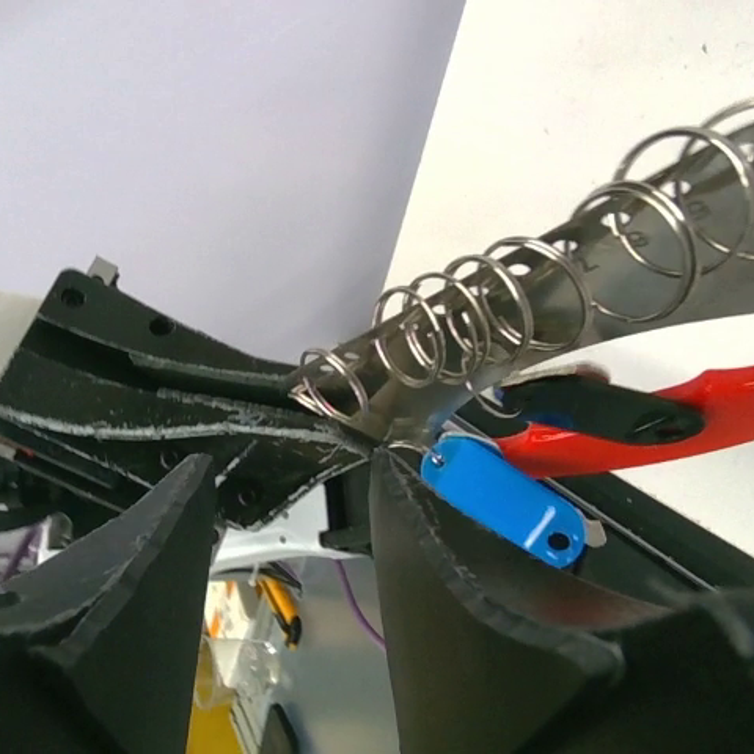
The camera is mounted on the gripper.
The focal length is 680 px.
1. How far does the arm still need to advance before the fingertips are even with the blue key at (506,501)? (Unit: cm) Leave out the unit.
0.8
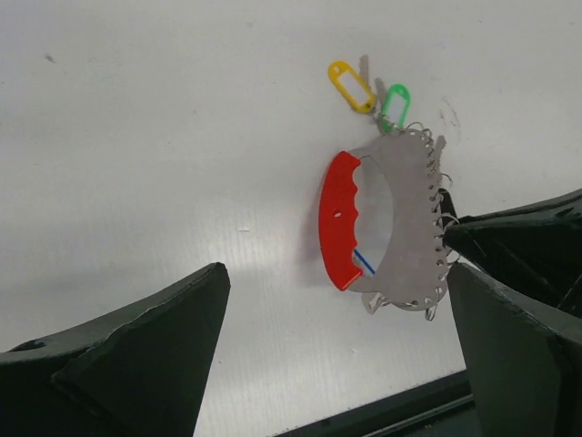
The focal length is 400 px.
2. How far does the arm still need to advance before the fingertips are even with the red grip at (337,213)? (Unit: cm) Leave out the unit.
10.9
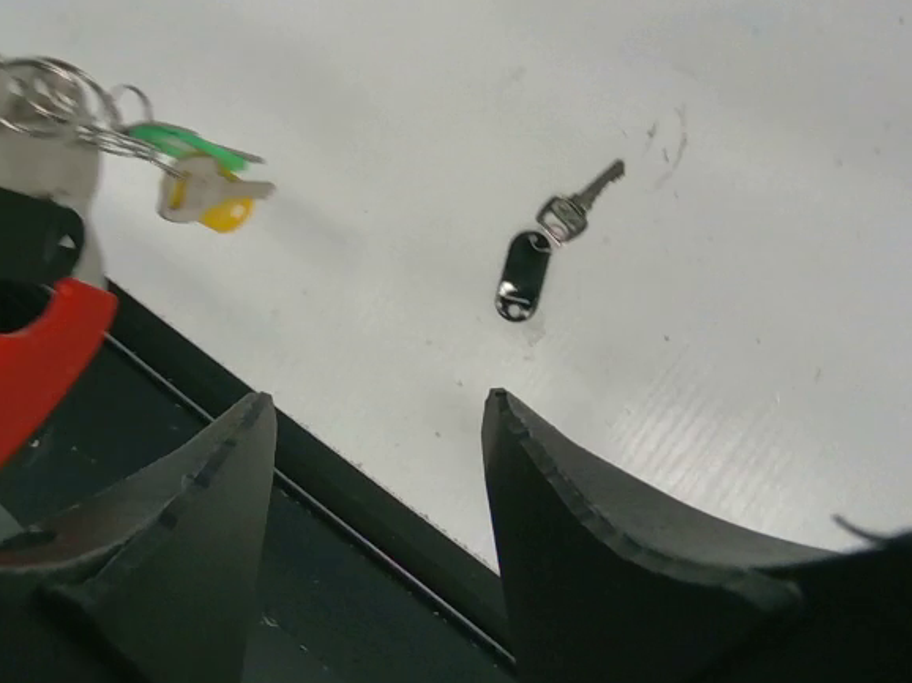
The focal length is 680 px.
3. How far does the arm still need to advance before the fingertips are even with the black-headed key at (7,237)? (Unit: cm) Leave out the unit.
5.0
